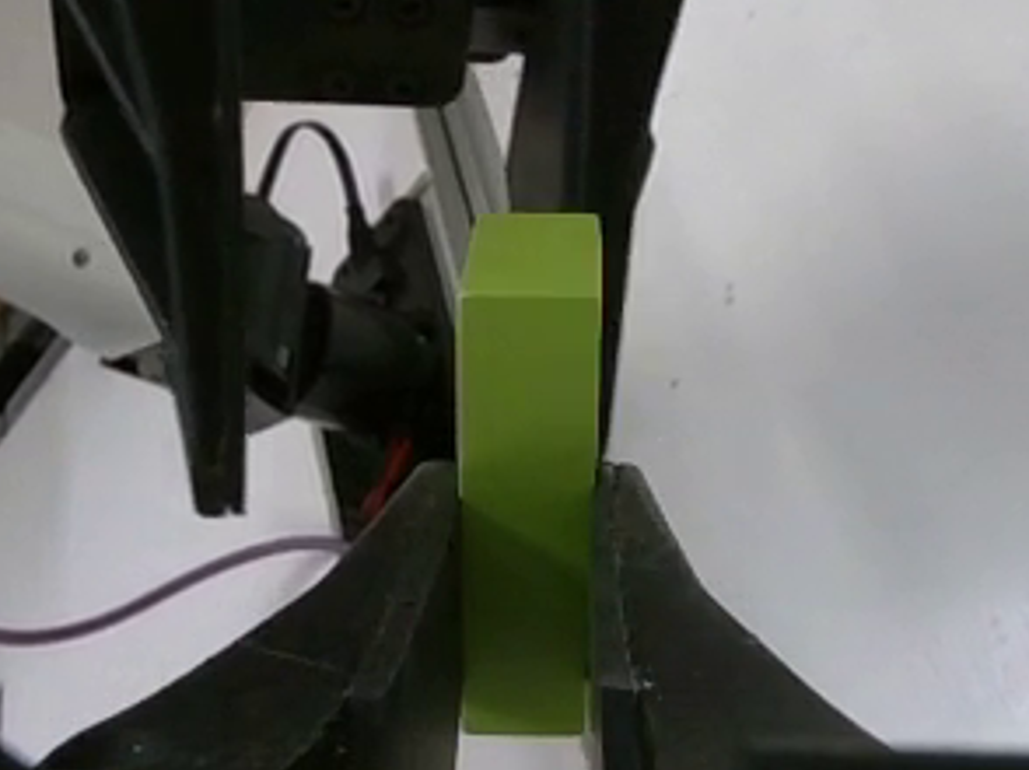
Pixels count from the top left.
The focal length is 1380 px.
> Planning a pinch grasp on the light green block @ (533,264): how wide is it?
1.3 centimeters
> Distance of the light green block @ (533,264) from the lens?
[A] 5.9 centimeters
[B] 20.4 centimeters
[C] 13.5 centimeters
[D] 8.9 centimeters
[C] 13.5 centimeters
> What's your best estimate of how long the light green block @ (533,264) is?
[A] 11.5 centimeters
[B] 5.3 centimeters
[B] 5.3 centimeters
